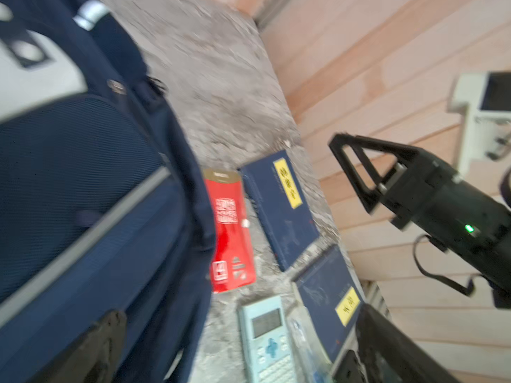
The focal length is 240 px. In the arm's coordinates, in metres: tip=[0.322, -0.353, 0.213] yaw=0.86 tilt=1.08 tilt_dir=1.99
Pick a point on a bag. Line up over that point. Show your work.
Bag: at (17, 184)
Going straight down, the gripper lands at: (125, 315)
Gap right in the picture ≈ -0.095 m
Gap up in the picture ≈ 0.083 m
Picture right, in the arm's axes = (cos(yaw), sin(yaw)) = (cos(0.86), sin(0.86)) = (0.652, 0.758)
Picture up, in the arm's axes = (-sin(yaw), cos(yaw)) = (-0.758, 0.652)
Move = gap right · picture right + gap up · picture up = -0.095 · (0.652, 0.758) + 0.083 · (-0.758, 0.652) = (-0.125, -0.018) m
Target = tip + move = (0.322, -0.353) + (-0.125, -0.018) = (0.197, -0.371) m
Length of the move = √((-0.125)² + (-0.018)²) = 0.126 m
Lined up to begin with (within 0.02 m)? 0.126 ≥ 0.02, so no
